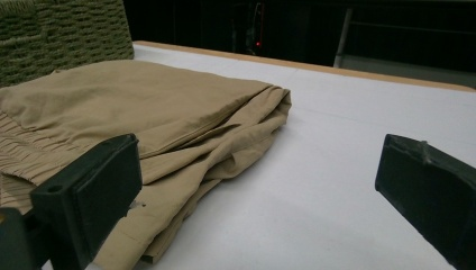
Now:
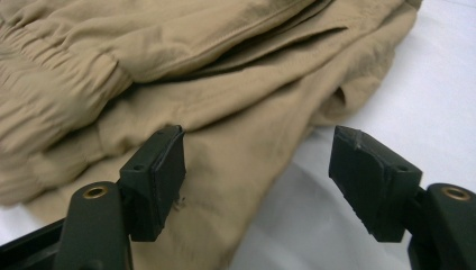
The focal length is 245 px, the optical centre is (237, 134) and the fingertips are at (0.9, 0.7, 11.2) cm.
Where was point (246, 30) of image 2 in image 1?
[186, 136]
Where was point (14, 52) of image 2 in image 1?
[27, 143]
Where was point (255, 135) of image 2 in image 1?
[181, 181]
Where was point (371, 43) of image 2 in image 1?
[248, 131]
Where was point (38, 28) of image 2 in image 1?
[48, 133]
